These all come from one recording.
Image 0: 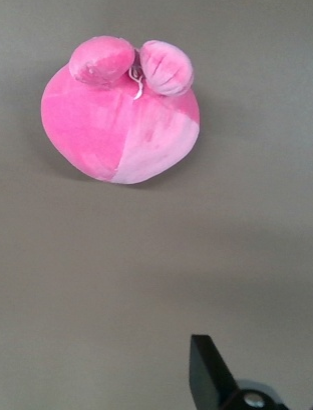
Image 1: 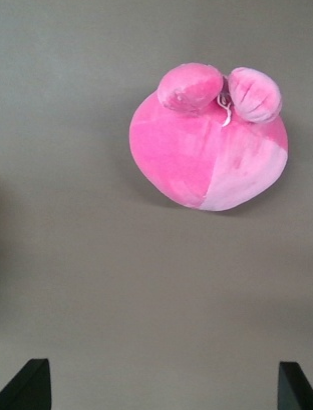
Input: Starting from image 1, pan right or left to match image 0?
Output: right
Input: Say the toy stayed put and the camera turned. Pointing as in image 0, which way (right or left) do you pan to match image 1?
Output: left
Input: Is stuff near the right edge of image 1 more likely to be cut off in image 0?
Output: no
